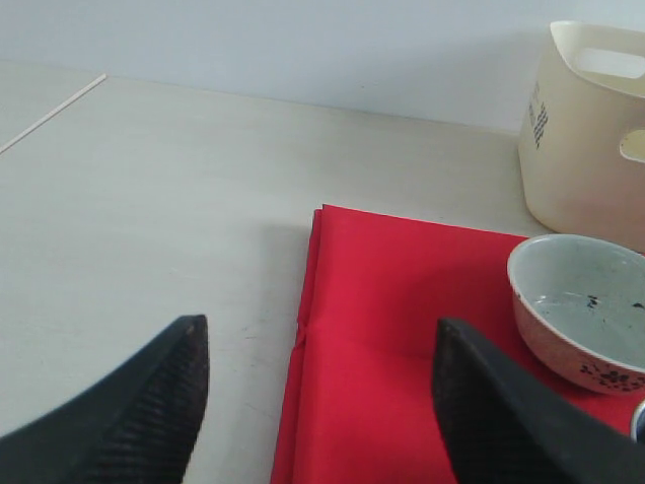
From where this photo was taken, how far away is the bowl at (582, 302)? Round it.
37 centimeters.

Say which is more distant from the camera: pixel (297, 141) or pixel (627, 109).
Pixel (297, 141).

Give me the range from the camera to pixel (390, 451). Round it.
27 centimeters.

From pixel (144, 298), how far is the bowl at (582, 302)? Round it.
32 centimeters.

how far away is pixel (407, 245) from pixel (618, 460)
Round it.
34 centimeters.

